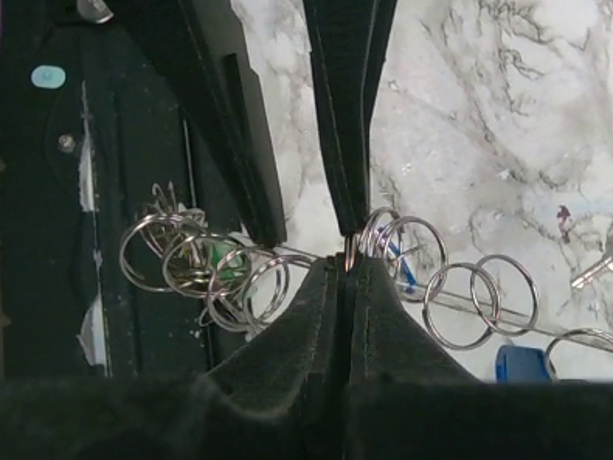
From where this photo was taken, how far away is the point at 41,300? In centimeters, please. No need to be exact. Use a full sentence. The depth of the point at 41,300 is 41 cm.
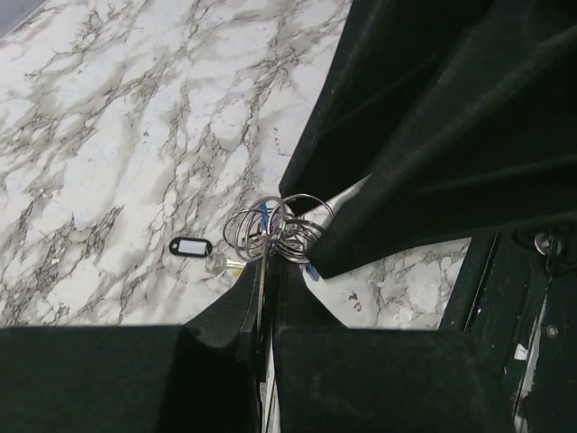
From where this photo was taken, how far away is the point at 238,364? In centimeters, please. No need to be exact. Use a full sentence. The depth of the point at 238,364 is 6 cm.
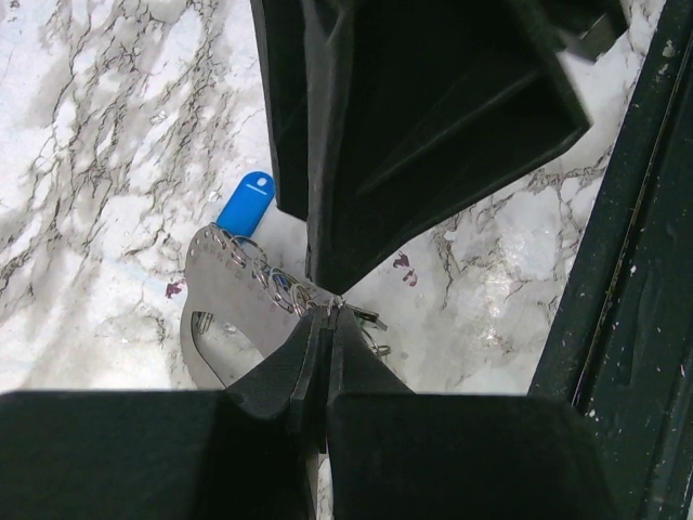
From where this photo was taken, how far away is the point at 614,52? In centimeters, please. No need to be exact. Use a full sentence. The depth of the point at 614,52 is 28 cm.
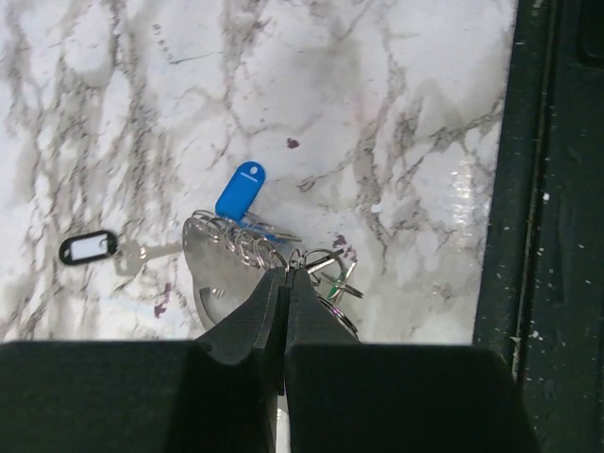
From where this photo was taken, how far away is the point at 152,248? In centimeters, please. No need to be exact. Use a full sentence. The depth of the point at 152,248 is 27 cm.
